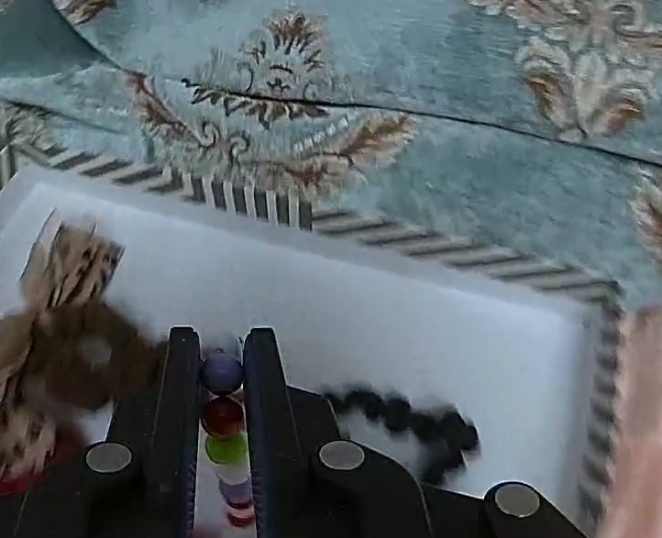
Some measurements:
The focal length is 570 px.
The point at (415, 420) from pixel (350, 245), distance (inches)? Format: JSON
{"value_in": 3.4}
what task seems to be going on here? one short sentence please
a gripper seems to be picking up a string of colorful beads at a white tray.
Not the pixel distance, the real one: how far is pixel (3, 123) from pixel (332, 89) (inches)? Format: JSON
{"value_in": 8.8}
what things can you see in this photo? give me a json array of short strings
["black gripper", "string of colorful beads", "black beaded item", "brown scrunchie-like item with patterned fabric", "white tray with striped edge", "teal patterned fabric"]
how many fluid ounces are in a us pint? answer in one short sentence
there are 16 us fluid ounces in a us pint.
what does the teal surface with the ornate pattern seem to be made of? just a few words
some kind of fabric
